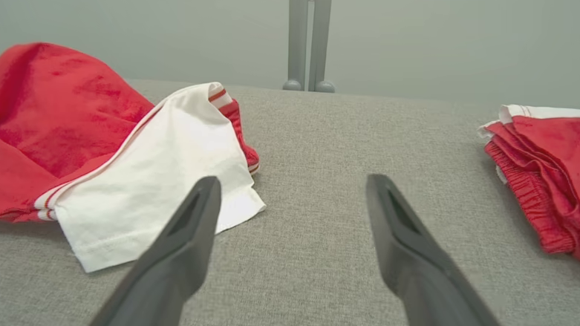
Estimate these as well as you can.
(1) From pixel x=347, y=313, how far is the white sleeve at x=154, y=188?
Solution: 14.5 cm
(2) Where along the depth axis is the white sleeve at x=154, y=188, counting from the camera?
Solution: 24.1 cm
(3) For the log: distance between pixel x=291, y=182 and pixel x=512, y=100?
Solution: 66.4 cm
